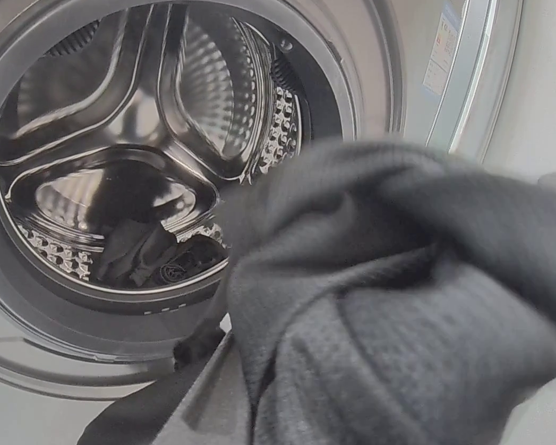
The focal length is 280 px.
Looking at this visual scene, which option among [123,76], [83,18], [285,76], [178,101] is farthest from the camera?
[178,101]

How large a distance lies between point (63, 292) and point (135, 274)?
13.4 centimetres

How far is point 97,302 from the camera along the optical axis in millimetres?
244

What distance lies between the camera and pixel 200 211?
56.0 centimetres

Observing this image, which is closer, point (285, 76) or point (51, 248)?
point (285, 76)

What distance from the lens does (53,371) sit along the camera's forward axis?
0.615 ft

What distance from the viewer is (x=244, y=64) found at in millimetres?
441

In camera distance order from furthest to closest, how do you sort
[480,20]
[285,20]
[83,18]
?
[480,20]
[285,20]
[83,18]

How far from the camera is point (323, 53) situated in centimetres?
17.5

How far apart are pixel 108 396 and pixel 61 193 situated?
0.323 m

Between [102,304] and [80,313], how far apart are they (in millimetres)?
35

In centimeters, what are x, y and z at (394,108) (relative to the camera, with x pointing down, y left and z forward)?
(-11.6, -12.4, 26.1)

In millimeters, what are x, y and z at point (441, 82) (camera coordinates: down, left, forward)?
(-163, -202, 282)

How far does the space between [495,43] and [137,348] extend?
2369 mm

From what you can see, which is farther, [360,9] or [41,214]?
[41,214]

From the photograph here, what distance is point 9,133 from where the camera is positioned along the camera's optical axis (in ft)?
0.897

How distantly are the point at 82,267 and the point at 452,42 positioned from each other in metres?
0.601

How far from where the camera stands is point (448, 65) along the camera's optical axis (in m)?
0.278

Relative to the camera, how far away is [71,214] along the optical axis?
0.399m

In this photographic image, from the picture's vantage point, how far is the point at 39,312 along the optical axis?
0.156 metres

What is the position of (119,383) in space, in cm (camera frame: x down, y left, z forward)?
(17.7, 16.2, 24.7)

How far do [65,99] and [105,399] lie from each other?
38.8cm

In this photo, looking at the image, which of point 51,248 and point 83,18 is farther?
point 51,248
